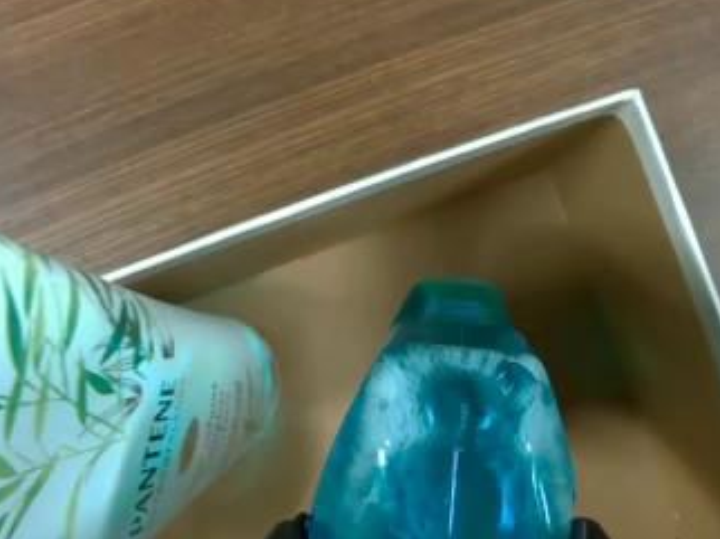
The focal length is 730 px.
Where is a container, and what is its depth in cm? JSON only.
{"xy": [540, 211], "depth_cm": 29.9}
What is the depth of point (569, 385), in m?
0.30
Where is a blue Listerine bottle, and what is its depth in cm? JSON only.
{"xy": [439, 526], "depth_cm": 8.4}
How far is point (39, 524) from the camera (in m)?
0.12
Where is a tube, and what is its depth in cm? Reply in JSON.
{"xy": [57, 399], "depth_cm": 11.2}
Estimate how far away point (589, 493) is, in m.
0.30
